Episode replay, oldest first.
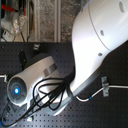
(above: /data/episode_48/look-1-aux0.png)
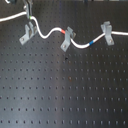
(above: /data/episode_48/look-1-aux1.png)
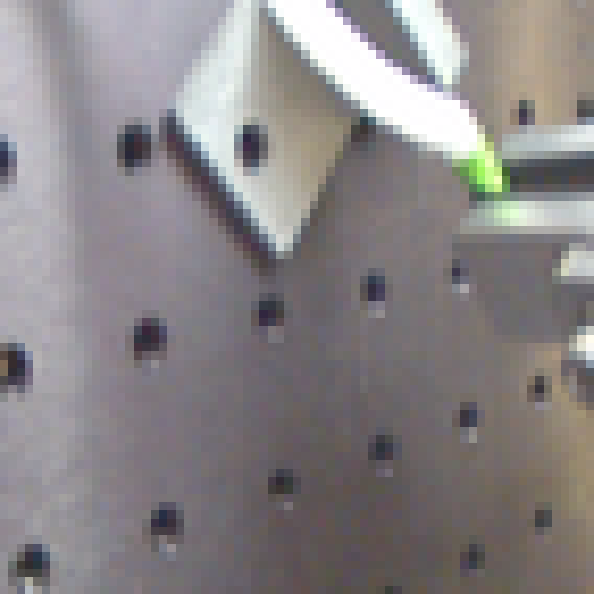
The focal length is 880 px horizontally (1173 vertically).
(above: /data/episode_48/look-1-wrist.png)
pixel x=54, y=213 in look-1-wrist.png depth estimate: 135 mm
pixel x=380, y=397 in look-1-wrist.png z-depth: 174 mm
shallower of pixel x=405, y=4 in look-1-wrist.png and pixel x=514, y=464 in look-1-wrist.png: Pixel x=405, y=4 in look-1-wrist.png
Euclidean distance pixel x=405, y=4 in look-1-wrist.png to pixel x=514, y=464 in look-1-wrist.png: 95 mm
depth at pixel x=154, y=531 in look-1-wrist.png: 157 mm
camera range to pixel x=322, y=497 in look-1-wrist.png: 167 mm
